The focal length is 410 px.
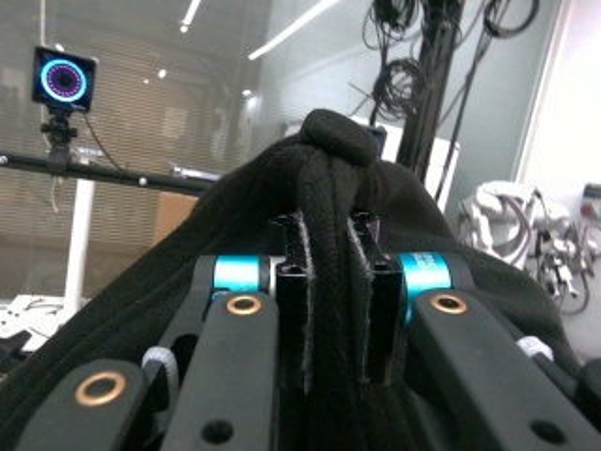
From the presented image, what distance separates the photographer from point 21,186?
2.406 meters

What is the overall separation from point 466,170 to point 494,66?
34.50 inches

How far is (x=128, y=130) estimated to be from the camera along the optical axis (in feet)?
8.631

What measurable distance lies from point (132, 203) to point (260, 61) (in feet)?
4.420

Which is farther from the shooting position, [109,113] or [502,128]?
[502,128]

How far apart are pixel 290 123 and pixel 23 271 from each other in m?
2.062

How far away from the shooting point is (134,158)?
2673mm

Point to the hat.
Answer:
(331, 170)

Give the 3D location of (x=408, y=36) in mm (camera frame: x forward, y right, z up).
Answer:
(1480, 385, 677)

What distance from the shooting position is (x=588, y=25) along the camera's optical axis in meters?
3.448

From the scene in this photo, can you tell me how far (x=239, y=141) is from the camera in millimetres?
2926

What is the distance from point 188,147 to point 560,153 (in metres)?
2.959

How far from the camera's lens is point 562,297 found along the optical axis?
2.867 metres

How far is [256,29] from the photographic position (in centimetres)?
286.1

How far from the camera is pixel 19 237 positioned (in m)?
2.437

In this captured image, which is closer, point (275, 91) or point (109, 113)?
point (109, 113)

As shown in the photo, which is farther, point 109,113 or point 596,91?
point 596,91

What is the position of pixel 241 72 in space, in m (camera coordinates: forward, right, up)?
(2.860, -0.420, 1.082)
